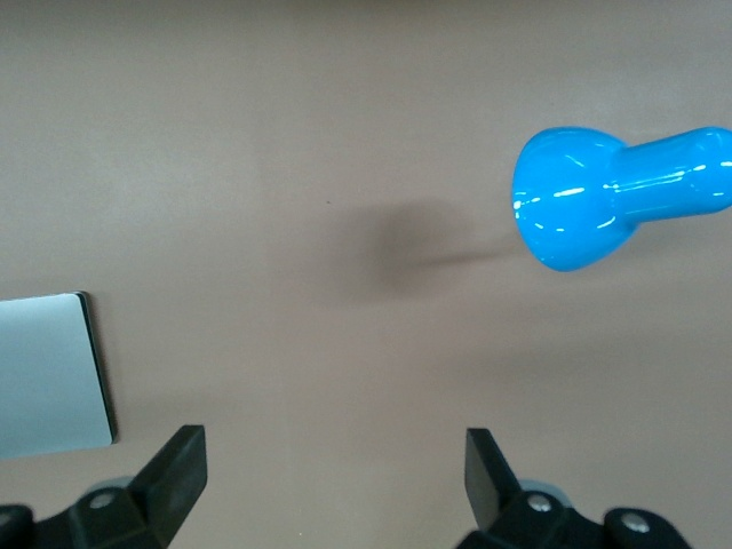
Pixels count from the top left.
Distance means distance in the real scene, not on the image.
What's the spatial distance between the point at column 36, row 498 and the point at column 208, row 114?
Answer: 57.4 centimetres
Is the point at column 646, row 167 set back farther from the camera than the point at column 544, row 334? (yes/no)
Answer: No
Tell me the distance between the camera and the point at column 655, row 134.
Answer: 56.8 centimetres
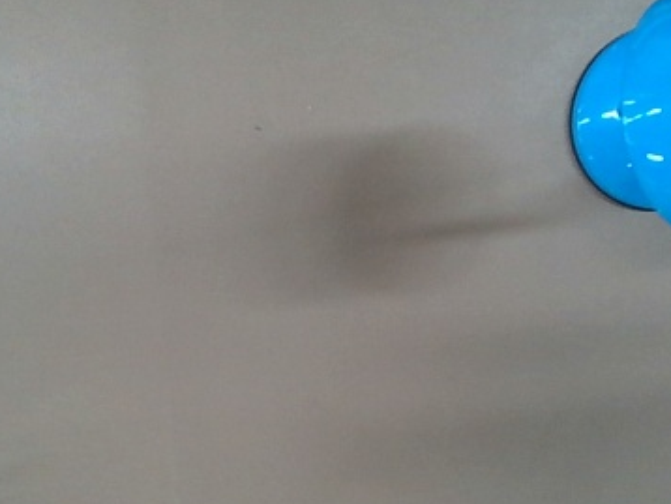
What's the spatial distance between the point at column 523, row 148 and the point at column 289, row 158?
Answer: 18.1 centimetres
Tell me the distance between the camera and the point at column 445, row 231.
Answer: 58.1 centimetres
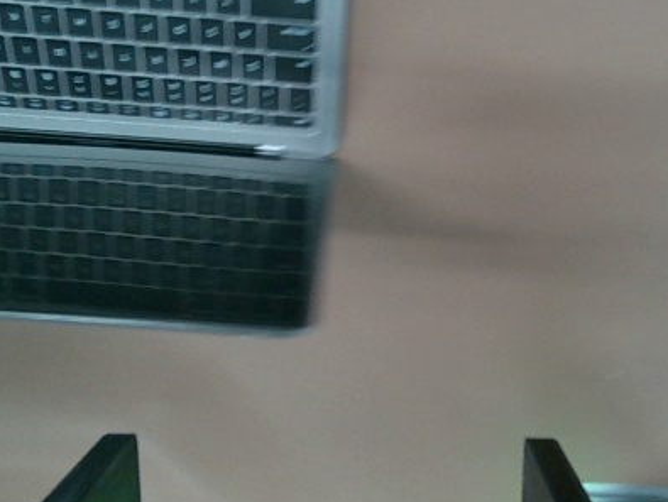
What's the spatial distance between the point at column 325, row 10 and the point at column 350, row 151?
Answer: 9.1 centimetres
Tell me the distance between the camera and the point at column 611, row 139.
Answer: 41.1 centimetres
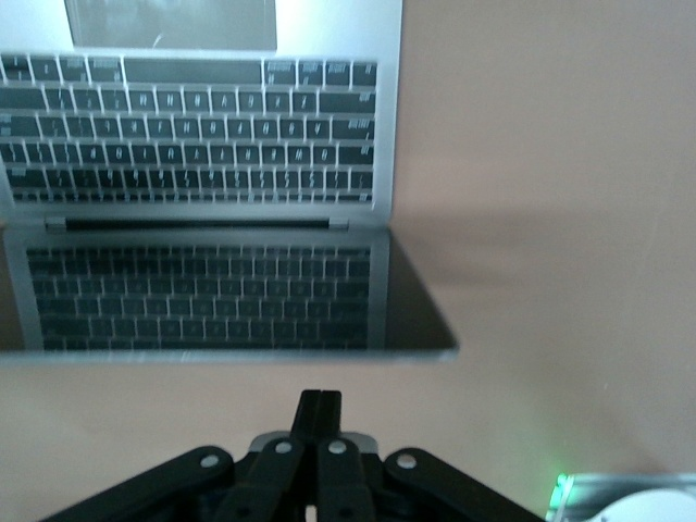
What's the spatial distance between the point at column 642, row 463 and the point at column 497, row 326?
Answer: 25.9 centimetres
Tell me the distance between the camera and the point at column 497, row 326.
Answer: 38.9 centimetres
